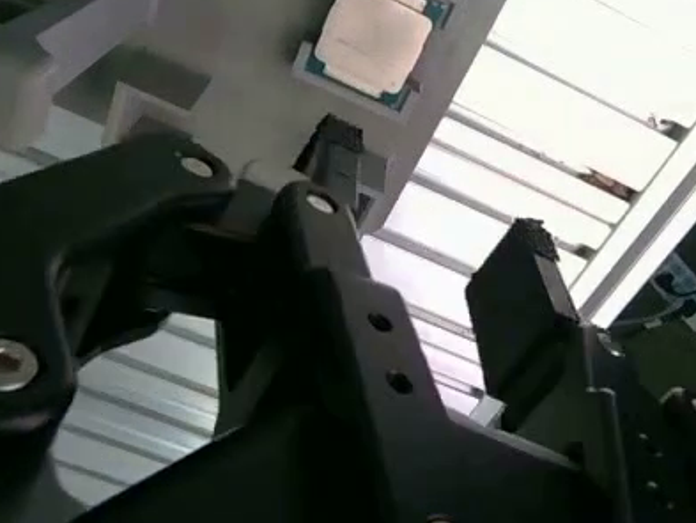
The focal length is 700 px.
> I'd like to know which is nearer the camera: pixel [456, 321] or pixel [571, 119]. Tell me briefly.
Should be pixel [571, 119].
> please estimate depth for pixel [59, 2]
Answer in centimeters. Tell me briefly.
Maybe 23.6 centimeters.
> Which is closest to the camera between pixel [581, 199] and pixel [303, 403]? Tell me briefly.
That would be pixel [303, 403].
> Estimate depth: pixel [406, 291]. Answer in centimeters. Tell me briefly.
I'd say 39.6 centimeters.
